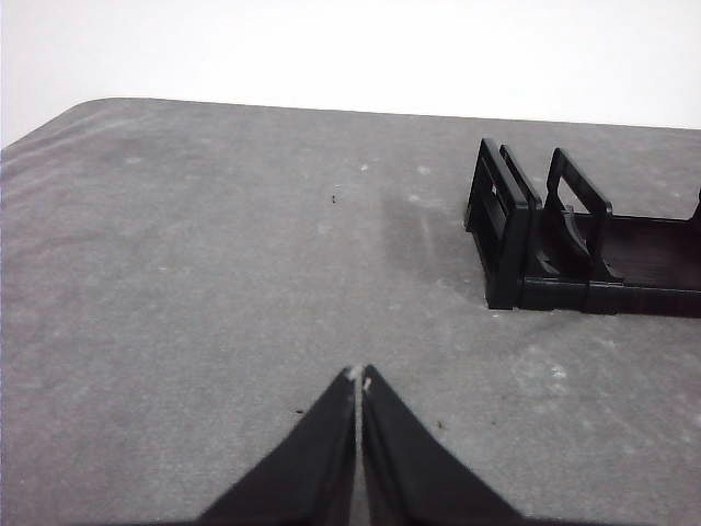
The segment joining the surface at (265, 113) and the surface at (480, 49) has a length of 29.9 cm.
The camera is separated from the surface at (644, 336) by 32.3 cm.
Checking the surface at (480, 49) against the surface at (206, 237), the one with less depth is the surface at (206, 237).
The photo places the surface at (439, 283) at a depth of 36.0 cm.
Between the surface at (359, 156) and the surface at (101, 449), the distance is 40.7 cm.
